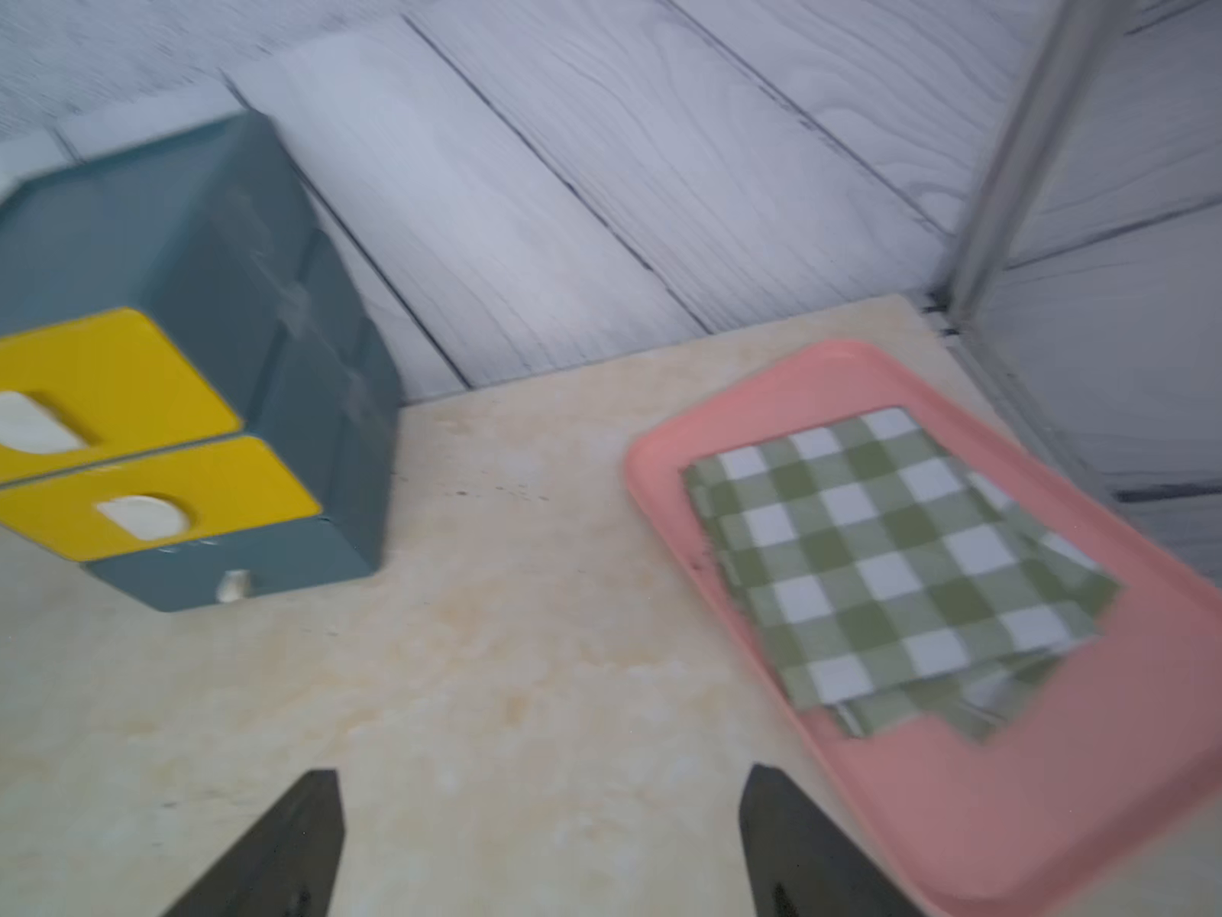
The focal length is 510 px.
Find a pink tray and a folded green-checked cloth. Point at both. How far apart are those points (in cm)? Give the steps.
Pink tray: at (1092, 793), depth ~ 22.8 cm
Folded green-checked cloth: at (886, 556), depth ~ 29.7 cm
Gap in the image plane ~ 10.0 cm
Depth gap = 29.7 - 22.8 = 6.9 cm
Total distance = sqrt(gap in the image plane**2 + depth gap**2) = sqrt(10.0**2 + 6.9**2) = 12.1 cm
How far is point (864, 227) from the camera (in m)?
0.390
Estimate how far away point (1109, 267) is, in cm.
35.5
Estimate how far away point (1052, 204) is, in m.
0.366
